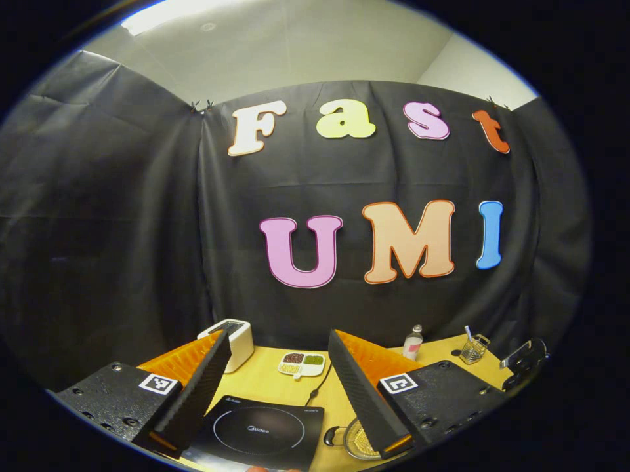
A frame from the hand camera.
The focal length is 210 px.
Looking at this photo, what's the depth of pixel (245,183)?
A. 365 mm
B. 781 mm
B. 781 mm
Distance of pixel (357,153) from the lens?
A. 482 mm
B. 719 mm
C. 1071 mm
B. 719 mm
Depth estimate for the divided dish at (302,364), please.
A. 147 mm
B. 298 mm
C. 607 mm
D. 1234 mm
C. 607 mm
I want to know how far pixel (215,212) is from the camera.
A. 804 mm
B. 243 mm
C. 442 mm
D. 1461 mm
A. 804 mm
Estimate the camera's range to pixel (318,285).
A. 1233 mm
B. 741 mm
B. 741 mm
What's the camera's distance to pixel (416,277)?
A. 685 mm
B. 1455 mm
A. 685 mm
